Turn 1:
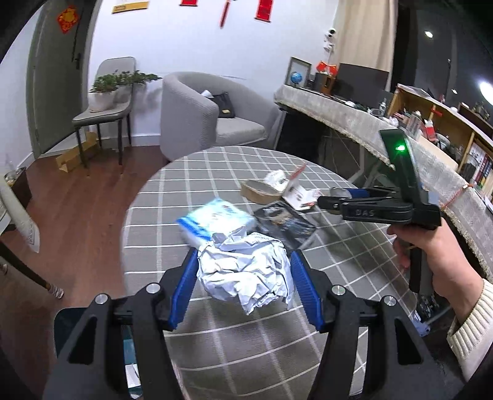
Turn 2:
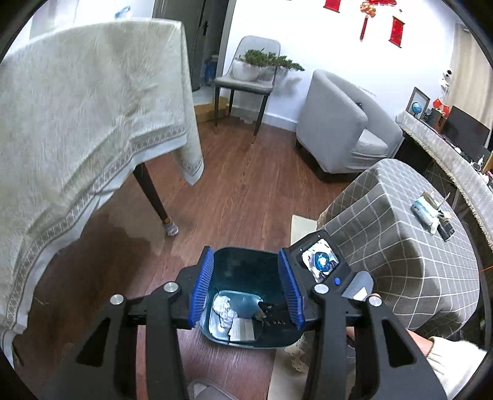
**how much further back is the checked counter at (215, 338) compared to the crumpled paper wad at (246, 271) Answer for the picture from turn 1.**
0.9 inches

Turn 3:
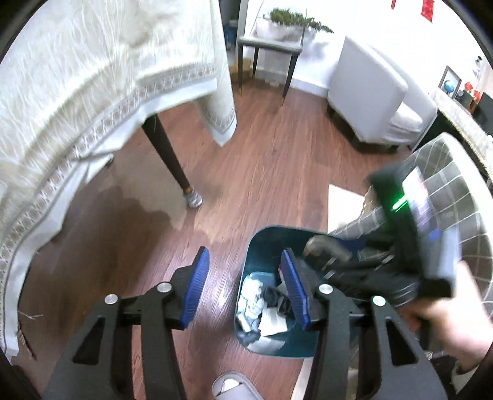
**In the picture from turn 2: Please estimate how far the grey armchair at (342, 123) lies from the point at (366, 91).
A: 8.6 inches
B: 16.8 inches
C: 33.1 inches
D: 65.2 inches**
C

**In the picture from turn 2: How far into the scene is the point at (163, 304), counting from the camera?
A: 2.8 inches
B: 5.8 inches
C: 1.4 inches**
A

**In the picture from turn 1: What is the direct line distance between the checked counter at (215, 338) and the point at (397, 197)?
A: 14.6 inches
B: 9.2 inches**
B

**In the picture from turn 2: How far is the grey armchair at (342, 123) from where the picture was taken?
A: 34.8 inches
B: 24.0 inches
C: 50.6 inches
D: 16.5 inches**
A

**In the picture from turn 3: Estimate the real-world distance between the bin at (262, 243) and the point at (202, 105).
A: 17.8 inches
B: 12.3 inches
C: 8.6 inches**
B

